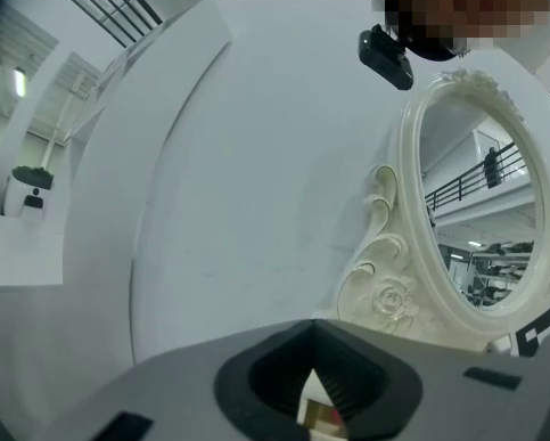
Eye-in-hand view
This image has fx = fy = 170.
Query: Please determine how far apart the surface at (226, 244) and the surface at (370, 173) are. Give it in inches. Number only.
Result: 13.1
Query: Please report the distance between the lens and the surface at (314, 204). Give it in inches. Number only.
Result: 13.2
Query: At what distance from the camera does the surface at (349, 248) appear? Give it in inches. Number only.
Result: 11.6
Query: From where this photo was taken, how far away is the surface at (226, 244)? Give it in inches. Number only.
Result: 15.4
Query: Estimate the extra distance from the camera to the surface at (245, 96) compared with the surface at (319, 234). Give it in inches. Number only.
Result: 5.9
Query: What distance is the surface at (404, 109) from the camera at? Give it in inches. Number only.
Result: 9.9
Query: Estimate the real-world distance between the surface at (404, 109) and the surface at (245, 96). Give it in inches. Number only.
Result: 17.1
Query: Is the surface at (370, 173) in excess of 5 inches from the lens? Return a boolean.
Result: True
